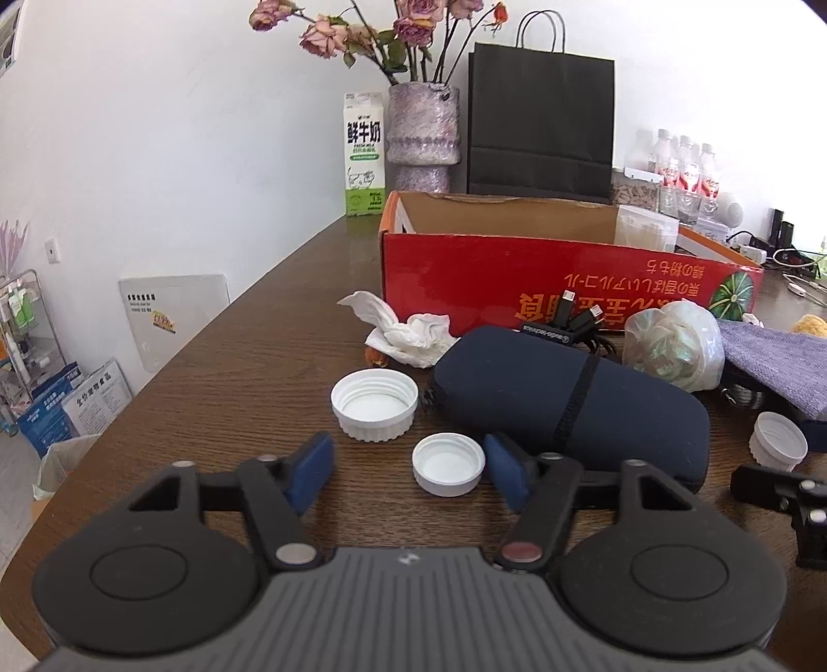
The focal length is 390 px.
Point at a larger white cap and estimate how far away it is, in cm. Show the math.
Location: (373, 397)
Edge pixels: (331, 405), (417, 405)
Size in the image = 417 - 331 = 86 px
Actual size ≈ 4.0 cm
Depth = focal length × actual size / size in the image = 390 × 4.0 / 86 = 18.1 cm
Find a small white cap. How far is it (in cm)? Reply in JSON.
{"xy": [448, 464], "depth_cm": 15.3}
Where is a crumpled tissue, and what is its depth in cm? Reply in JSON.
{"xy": [409, 334], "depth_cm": 21.5}
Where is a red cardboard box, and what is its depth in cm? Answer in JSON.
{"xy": [517, 269], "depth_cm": 23.3}
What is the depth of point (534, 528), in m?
0.067
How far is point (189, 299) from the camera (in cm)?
92.4
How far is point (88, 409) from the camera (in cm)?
93.3
